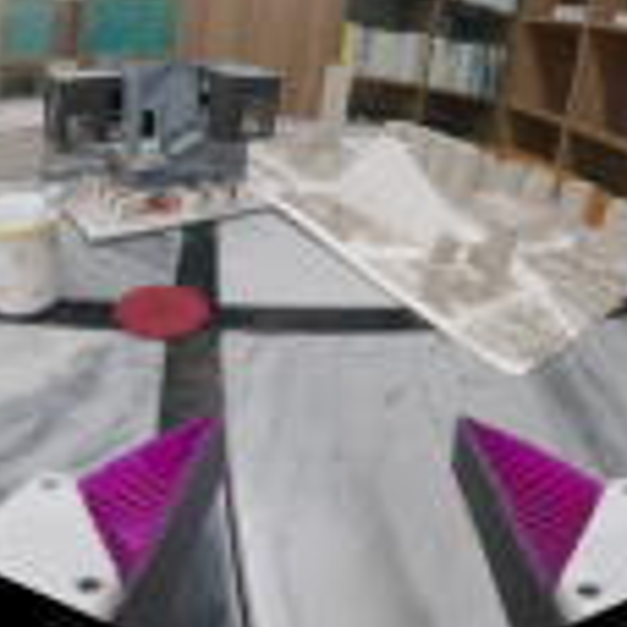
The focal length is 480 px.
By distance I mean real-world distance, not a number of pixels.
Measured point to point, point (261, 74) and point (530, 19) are 209 cm apart.
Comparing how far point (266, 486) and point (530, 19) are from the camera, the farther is point (530, 19).
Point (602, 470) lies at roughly 32 cm from the camera.
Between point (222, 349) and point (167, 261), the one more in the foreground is point (222, 349).
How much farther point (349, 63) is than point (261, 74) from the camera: 145 cm.
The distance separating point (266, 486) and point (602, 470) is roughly 26 cm.
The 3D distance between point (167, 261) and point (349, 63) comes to 189 cm.
